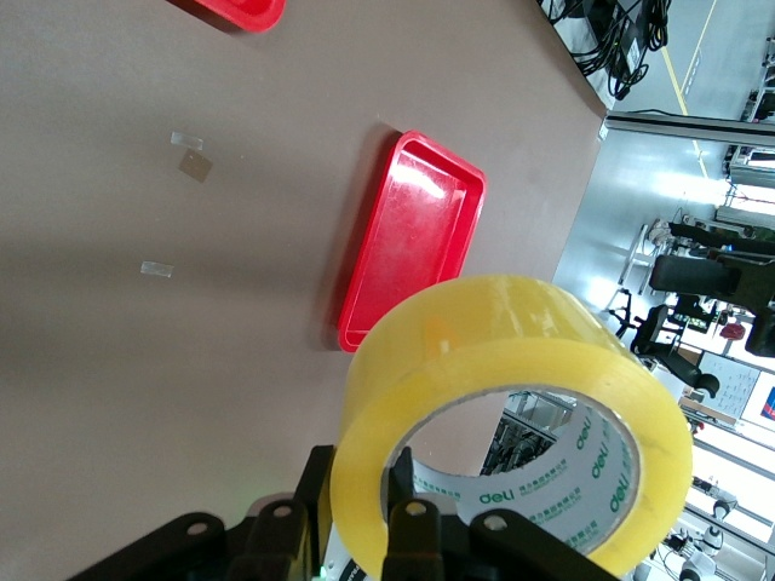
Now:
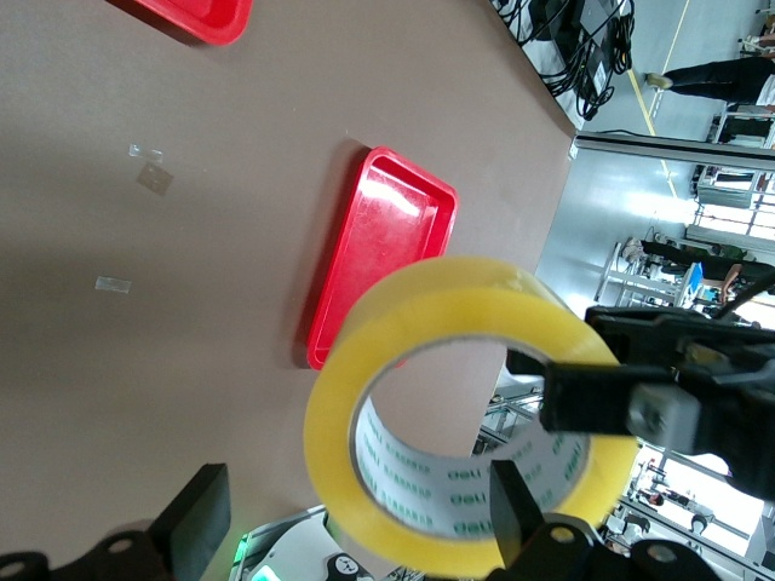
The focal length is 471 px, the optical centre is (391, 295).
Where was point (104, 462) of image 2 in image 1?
[149, 438]
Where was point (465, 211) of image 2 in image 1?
[493, 194]
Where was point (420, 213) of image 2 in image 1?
[449, 197]
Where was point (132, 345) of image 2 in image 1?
[174, 327]
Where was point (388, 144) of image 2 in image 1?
[418, 128]
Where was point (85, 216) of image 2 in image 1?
[131, 202]
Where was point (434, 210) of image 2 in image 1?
[462, 193]
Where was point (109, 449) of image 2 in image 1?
[153, 426]
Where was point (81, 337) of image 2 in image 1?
[128, 319]
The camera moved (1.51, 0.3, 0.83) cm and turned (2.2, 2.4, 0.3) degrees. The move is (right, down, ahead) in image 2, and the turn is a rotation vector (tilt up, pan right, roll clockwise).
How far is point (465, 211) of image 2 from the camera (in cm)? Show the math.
Same point in image 1: (493, 194)
Lens distortion: small
Corrected for the turn = (493, 194) rotated by (-2.2, -2.4, -0.3) degrees = (471, 213)
Parallax in x = 471 - 465 = 6 px, too small to triangulate
Depth by eye ≈ 94.8 cm
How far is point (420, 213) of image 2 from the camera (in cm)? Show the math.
Same point in image 1: (449, 197)
Lens distortion: small
Corrected for the turn = (449, 197) rotated by (-2.2, -2.4, -0.3) degrees = (428, 216)
Parallax in x = 428 - 420 = 8 px, too small to triangulate
Depth by eye ≈ 82.5 cm
